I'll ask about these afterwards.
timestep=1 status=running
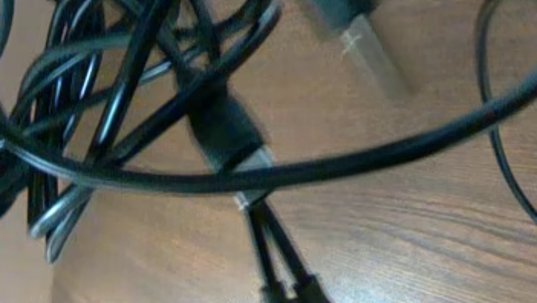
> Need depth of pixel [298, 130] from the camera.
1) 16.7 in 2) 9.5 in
1
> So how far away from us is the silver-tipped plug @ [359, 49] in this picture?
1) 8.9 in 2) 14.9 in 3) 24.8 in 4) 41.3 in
2
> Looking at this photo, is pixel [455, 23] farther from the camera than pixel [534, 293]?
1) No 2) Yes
2
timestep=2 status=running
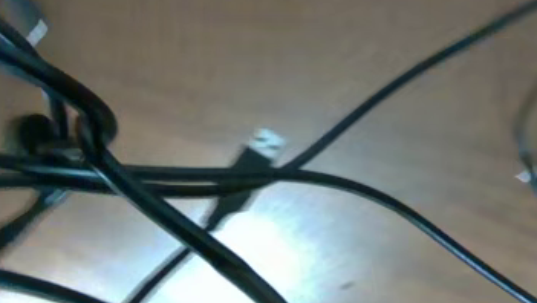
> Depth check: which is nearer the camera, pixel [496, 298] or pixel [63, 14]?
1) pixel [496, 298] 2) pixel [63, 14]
1
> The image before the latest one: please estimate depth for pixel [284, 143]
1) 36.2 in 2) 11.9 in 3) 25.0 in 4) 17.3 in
4
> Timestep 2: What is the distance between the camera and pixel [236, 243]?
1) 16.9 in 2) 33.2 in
1
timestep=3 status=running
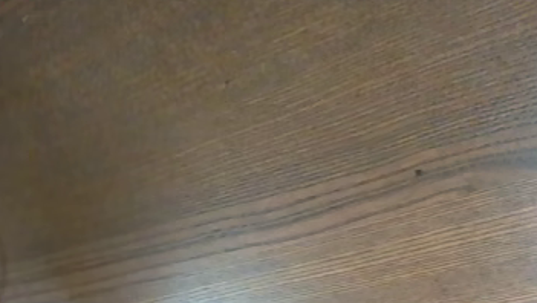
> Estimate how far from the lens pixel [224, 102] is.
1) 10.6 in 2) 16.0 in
1
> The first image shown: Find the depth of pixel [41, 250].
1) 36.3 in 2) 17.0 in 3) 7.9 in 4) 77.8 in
1
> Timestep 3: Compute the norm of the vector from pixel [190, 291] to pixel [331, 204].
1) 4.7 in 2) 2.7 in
1
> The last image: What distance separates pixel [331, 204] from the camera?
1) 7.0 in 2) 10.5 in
2
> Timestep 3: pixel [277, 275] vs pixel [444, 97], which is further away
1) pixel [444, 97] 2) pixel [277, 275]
2
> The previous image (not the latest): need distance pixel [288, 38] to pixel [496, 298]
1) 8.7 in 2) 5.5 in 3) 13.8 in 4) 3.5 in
1
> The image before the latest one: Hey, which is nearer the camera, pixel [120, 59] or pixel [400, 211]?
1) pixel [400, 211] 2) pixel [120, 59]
1
